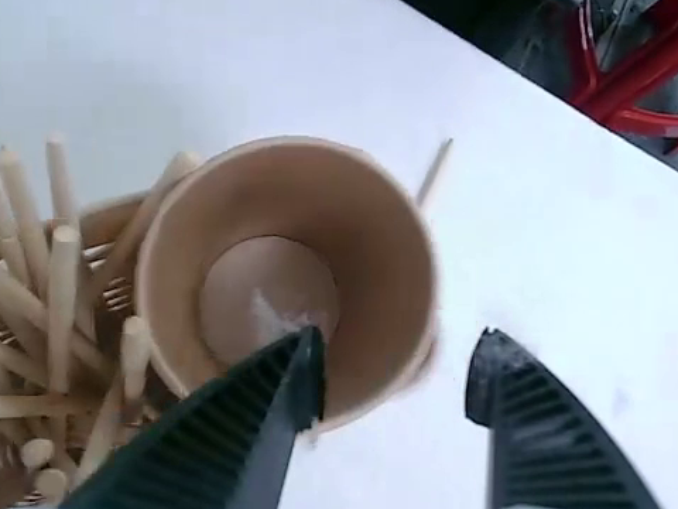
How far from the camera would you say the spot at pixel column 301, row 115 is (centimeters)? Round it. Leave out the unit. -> 36
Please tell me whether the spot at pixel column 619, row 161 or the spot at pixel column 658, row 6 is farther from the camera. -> spot at pixel column 658, row 6
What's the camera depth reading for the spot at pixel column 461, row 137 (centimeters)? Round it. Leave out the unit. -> 38
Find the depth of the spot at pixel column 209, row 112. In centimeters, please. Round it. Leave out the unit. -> 35
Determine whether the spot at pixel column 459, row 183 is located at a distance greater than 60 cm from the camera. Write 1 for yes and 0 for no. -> 0
